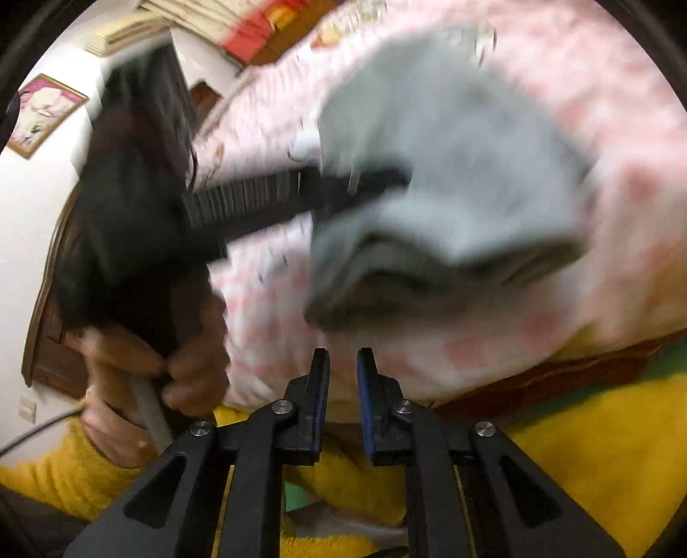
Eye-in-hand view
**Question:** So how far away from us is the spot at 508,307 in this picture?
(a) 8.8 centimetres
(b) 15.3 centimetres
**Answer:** a

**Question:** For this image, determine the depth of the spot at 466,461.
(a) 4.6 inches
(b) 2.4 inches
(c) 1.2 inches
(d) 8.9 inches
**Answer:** b

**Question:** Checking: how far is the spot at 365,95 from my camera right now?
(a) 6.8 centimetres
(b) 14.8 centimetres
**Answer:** b

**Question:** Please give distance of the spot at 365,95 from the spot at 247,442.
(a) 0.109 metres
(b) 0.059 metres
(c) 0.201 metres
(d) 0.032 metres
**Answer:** c

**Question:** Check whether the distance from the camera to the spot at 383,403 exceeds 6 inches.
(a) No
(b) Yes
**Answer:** a

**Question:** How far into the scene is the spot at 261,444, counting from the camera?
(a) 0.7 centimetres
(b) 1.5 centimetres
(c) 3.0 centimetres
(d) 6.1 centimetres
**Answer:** d

